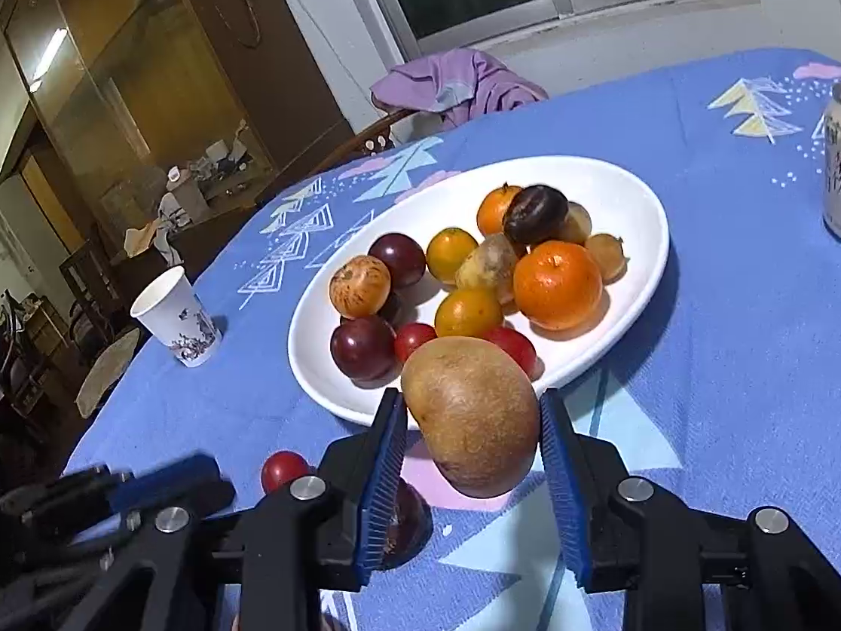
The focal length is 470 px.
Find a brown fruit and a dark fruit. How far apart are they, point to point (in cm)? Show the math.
Brown fruit: at (472, 404), depth ≈ 10.7 cm
Dark fruit: at (359, 347), depth ≈ 25.5 cm
Gap in the image plane ≈ 6.4 cm
Depth gap = 25.5 − 10.7 = 14.8 cm
Distance = √(gap in the image plane² + depth gap²) = √(6.4² + 14.8²) = 16.1 cm
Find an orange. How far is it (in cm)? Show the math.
Location: (556, 278)
Edge pixels: (558, 241), (558, 330)
Size in pixels = 330 − 241 = 89 px
Actual size ≈ 4.6 cm
Distance from the camera = focal length × actual size / size in pixels = 470 × 4.6 / 89 = 24.3 cm
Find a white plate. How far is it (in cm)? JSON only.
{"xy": [619, 203], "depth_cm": 30.0}
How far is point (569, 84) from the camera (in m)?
1.274
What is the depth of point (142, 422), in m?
0.353
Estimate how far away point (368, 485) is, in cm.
8.2
